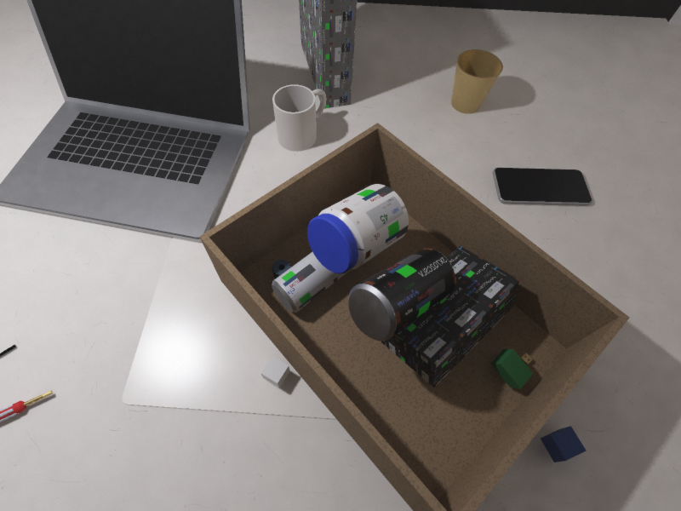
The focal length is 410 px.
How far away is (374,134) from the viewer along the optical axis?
60.2 cm

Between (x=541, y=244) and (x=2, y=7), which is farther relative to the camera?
(x=2, y=7)

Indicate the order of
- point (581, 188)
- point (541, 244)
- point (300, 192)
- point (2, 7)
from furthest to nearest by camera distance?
point (2, 7) → point (581, 188) → point (541, 244) → point (300, 192)

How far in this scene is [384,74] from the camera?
0.845 m

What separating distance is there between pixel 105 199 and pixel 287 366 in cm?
40.1

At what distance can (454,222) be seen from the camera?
0.587 meters

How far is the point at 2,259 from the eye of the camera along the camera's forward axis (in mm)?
608

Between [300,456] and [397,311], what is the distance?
22.2 cm

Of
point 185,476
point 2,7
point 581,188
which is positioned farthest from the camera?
point 2,7

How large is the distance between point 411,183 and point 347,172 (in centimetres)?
9.7

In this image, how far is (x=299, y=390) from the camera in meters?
0.526

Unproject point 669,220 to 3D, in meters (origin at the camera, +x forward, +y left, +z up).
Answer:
(0.681, -0.541, 0.058)

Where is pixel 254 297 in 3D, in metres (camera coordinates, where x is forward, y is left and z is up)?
(0.458, 0.095, -0.047)

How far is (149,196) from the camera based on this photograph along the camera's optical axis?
0.657 metres

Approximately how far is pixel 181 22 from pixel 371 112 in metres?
0.349

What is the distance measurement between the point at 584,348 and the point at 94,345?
609 millimetres

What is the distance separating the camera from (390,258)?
2.047 feet

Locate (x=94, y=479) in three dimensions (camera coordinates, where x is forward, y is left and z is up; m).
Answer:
(0.472, 0.281, -0.255)

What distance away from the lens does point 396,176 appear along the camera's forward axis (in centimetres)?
63.1

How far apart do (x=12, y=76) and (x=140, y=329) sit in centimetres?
63.1

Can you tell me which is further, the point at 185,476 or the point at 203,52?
the point at 203,52

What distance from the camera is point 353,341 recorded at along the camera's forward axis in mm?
557

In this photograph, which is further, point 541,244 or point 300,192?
point 541,244
